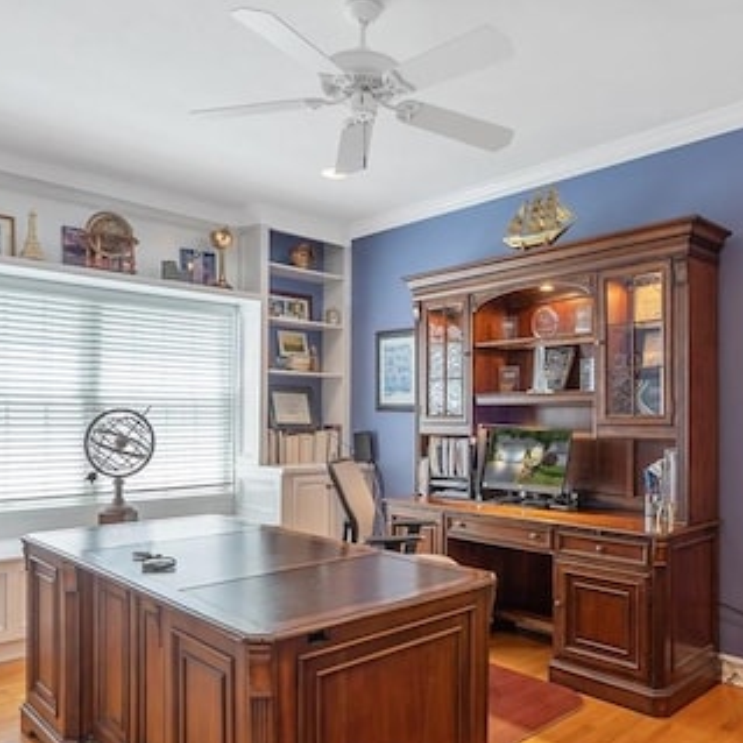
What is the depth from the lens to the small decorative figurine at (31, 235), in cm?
393.2
